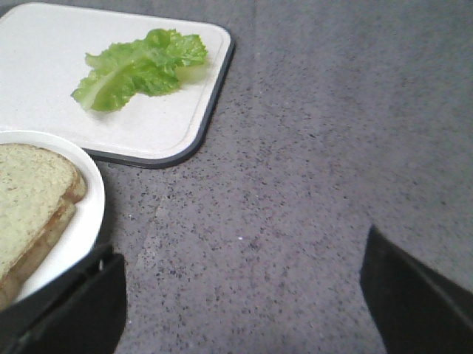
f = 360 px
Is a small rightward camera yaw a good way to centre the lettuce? no
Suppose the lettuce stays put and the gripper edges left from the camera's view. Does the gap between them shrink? yes
